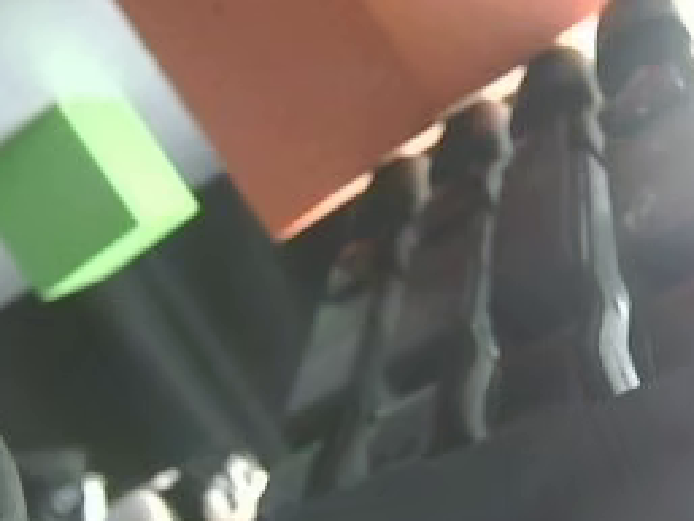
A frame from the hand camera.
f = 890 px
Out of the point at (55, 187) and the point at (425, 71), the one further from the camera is the point at (55, 187).
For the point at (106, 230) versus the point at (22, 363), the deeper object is the point at (22, 363).
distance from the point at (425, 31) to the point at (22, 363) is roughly 71.1 centimetres
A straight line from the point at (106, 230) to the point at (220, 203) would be 50.2 centimetres long.
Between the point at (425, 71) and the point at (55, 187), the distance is 25.8 centimetres.
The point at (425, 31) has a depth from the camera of 16.8 centimetres.
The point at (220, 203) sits 88.1 centimetres from the camera.
